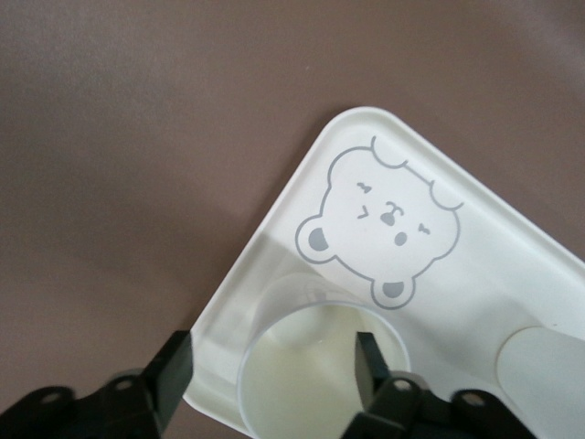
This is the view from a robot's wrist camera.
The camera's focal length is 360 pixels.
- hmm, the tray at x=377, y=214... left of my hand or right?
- Right
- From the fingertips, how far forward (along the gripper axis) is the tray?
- About 2.9 inches
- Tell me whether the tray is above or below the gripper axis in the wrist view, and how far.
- Up 2.4 inches
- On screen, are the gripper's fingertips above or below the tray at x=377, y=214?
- Below
